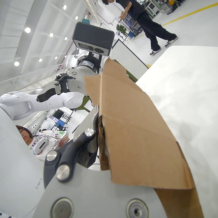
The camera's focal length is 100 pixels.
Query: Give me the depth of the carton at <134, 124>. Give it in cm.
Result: 8.5 cm
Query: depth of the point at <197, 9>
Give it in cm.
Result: 148.8 cm
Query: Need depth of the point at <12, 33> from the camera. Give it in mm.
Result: 3135 mm
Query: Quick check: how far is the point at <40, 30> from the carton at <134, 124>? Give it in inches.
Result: 239.1 in
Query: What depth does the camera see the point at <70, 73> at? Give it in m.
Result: 0.215 m
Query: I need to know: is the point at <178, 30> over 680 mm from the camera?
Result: yes
